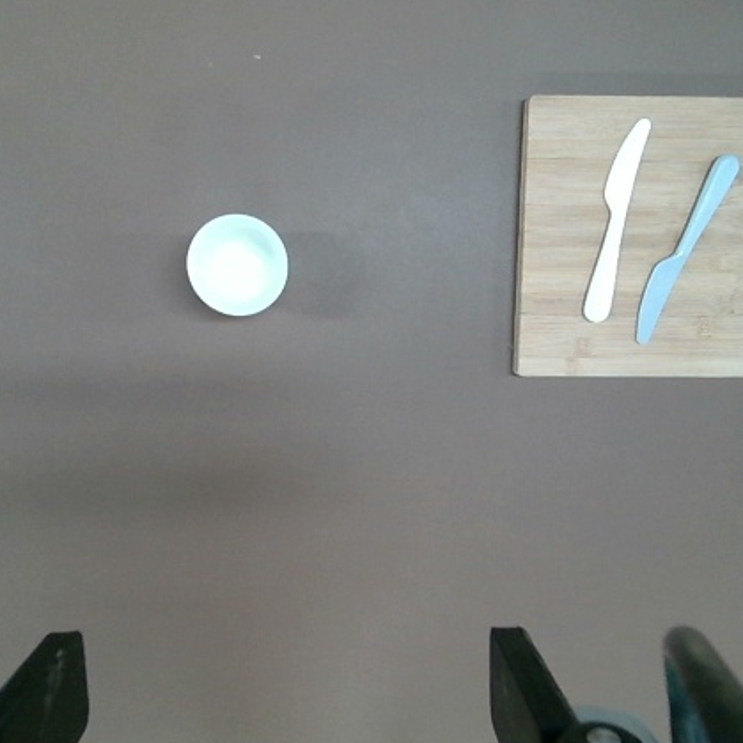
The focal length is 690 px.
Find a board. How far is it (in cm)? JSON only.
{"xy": [559, 316], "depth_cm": 59.8}
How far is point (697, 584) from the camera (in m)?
0.647
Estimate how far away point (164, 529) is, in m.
0.631
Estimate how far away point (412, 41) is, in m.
0.573
